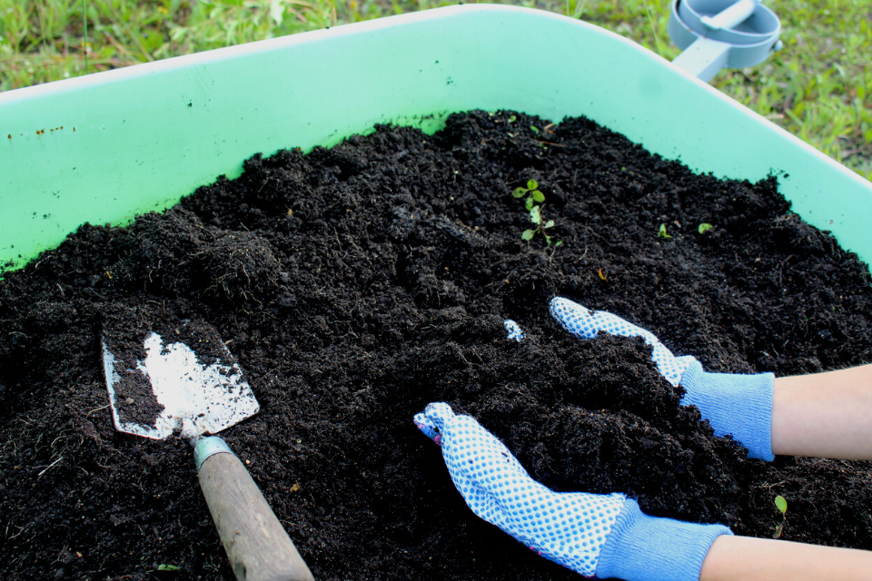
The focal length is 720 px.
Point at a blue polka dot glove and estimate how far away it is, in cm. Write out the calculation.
Pixel: (699, 386)
Edge pixels: (552, 299), (770, 428)
Size in the image = √((770 − 552)² + (428 − 299)²) = 253 px
Actual size ≈ 16.4 cm
Distance = focal length × actual size ÷ size in the image = 720 × 16.4 ÷ 253 = 46.7 cm
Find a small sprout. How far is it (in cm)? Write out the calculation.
Pixel: (535, 212)
Edge pixels: (527, 182), (548, 245)
Size in the image = √((548 − 527)² + (245 − 182)²) = 66 px
Actual size ≈ 5.6 cm
Distance = focal length × actual size ÷ size in the image = 720 × 5.6 ÷ 66 = 61.1 cm
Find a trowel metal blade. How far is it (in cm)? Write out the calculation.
Pixel: (175, 391)
Edge pixels: (106, 380), (259, 406)
Size in the image = √((259 − 106)² + (406 − 380)²) = 155 px
Actual size ≈ 10.1 cm
Distance = focal length × actual size ÷ size in the image = 720 × 10.1 ÷ 155 = 46.9 cm
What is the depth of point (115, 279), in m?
0.51
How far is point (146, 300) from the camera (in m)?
0.51
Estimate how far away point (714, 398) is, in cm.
46.9
